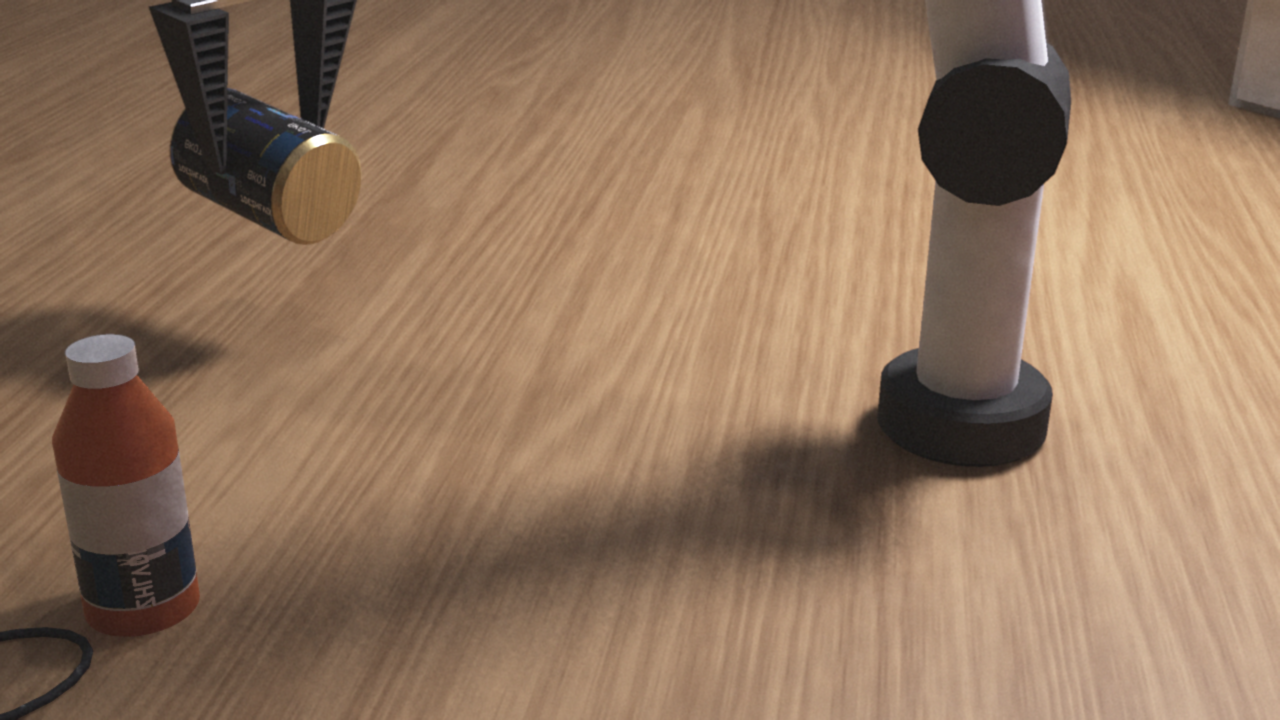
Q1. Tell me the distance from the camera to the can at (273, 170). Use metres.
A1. Roughly 0.917 m

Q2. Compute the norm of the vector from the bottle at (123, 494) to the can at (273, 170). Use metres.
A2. Roughly 0.296 m

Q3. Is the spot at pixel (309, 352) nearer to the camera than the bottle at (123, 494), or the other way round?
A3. The bottle at (123, 494)

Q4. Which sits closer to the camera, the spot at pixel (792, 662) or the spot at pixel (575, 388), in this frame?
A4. The spot at pixel (792, 662)

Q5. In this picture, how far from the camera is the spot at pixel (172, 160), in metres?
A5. Roughly 0.971 m

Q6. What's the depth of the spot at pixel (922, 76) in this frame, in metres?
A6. Roughly 1.653 m

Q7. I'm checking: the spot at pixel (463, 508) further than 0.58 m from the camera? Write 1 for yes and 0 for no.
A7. 1

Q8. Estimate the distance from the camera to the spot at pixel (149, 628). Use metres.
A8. Roughly 0.715 m

